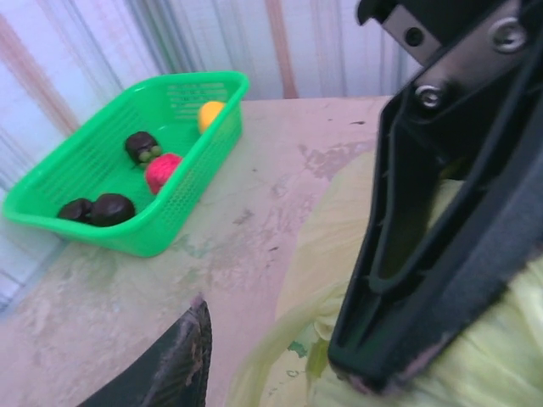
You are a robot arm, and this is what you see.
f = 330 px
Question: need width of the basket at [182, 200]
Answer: About 36.2 centimeters.

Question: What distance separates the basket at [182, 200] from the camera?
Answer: About 45.5 centimeters.

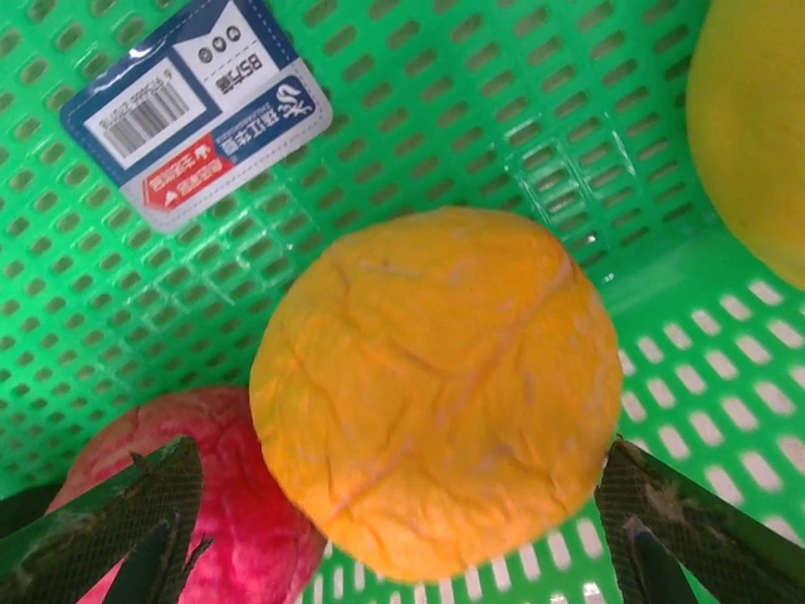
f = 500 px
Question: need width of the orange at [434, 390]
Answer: About 6.9 centimeters.

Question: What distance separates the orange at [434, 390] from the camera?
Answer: About 7.9 centimeters.

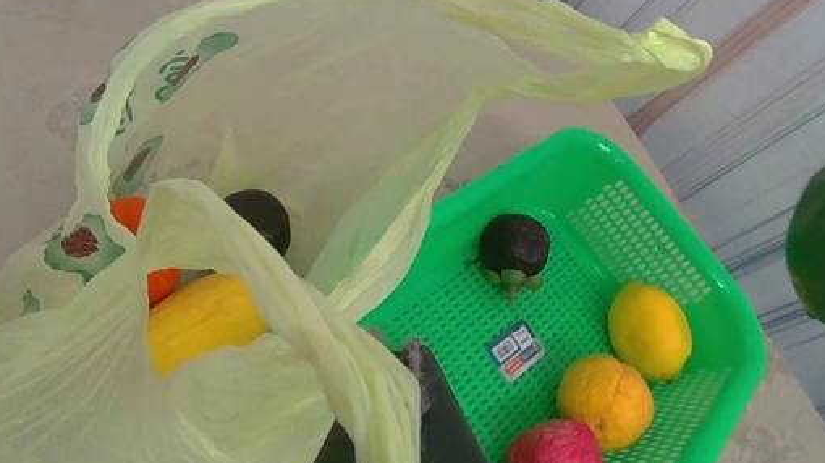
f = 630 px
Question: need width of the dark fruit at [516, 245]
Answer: About 6.1 centimeters.

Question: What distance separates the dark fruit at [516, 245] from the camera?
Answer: About 54.8 centimeters.

